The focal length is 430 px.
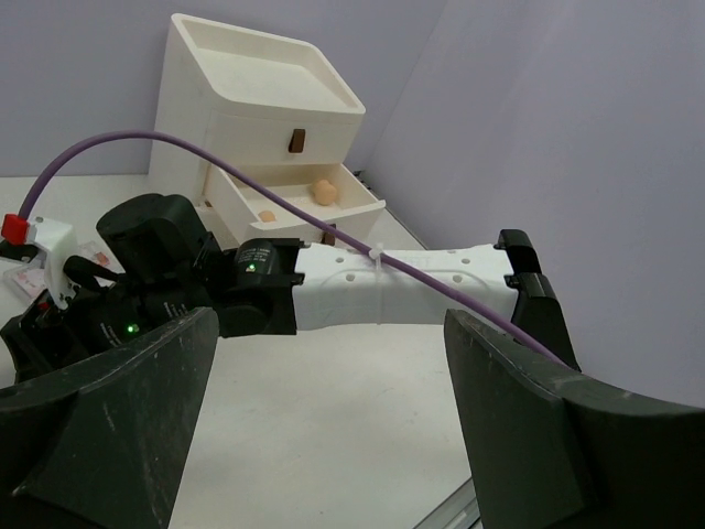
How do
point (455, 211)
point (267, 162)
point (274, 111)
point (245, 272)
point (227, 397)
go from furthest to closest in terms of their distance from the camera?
1. point (455, 211)
2. point (267, 162)
3. point (274, 111)
4. point (227, 397)
5. point (245, 272)

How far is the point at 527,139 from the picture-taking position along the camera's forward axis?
83.6cm

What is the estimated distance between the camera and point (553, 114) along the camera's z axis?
79.3cm

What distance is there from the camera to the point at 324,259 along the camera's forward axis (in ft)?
1.195

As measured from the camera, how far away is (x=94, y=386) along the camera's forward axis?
80mm

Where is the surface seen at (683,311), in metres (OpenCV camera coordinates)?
(0.558, 0.070, 0.703)

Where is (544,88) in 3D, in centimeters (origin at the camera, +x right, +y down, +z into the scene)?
(37.3, -33.5, 79.7)

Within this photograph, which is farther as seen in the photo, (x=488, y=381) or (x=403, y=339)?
(x=403, y=339)

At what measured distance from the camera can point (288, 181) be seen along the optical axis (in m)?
0.746

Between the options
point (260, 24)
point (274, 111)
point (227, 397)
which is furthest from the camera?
point (260, 24)

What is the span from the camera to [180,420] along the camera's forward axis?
119 mm

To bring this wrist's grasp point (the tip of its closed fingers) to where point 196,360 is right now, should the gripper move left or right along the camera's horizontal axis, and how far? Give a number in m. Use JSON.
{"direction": "left", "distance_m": 0.040}

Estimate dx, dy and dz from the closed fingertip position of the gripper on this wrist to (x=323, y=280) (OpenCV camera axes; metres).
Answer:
(-0.011, -0.008, 0.194)

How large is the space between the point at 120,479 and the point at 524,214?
0.888m

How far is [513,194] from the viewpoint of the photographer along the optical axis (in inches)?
34.36

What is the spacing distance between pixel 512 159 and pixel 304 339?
1.830 ft

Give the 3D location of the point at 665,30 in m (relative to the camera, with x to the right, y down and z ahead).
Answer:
(0.494, -0.366, 0.658)

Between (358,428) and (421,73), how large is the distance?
790mm

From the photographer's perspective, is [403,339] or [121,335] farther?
[403,339]

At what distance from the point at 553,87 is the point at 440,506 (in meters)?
0.726

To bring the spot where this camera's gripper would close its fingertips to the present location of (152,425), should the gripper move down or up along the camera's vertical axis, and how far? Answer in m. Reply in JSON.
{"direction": "down", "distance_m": 0.021}

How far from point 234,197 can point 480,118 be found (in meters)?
0.573

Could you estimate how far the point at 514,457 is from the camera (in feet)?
0.289

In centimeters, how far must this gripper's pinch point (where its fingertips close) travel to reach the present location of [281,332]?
22.0

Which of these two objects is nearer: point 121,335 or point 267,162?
point 121,335

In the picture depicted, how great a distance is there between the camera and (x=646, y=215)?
28.19 inches

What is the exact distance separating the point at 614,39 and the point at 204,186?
0.706 m
